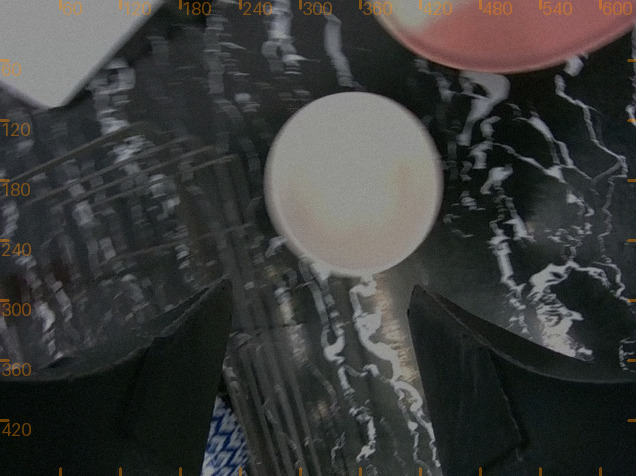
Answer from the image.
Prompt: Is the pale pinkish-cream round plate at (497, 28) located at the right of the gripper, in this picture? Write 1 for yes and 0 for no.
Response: 1

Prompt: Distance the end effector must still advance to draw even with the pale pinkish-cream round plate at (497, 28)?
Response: 18.0 cm

